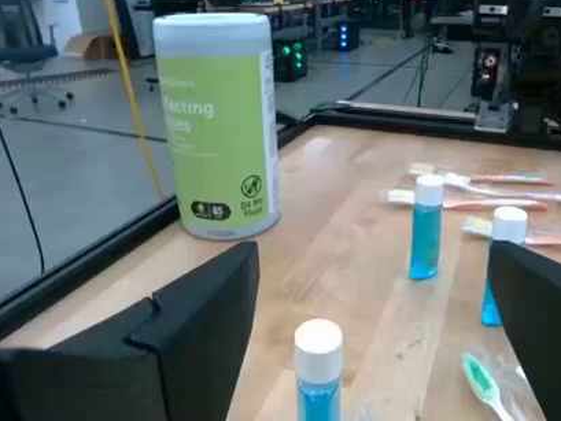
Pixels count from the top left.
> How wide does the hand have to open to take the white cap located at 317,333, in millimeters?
20mm
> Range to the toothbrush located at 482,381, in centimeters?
27.7cm
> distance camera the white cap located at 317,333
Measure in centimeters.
20.6cm
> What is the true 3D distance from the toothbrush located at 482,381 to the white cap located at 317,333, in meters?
0.135m
